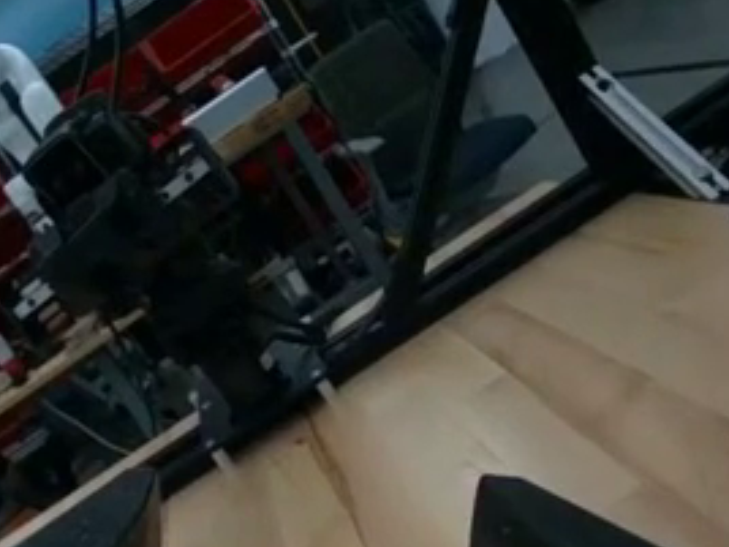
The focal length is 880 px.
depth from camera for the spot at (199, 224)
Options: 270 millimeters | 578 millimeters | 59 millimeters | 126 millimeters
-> 578 millimeters
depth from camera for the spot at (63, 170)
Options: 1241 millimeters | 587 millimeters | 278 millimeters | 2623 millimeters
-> 587 millimeters
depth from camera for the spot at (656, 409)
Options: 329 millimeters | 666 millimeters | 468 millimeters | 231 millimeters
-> 468 millimeters
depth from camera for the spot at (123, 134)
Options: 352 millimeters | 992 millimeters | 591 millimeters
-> 591 millimeters
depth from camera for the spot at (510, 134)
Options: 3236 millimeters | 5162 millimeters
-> 3236 millimeters
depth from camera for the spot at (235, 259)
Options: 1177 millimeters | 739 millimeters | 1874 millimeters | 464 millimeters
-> 739 millimeters
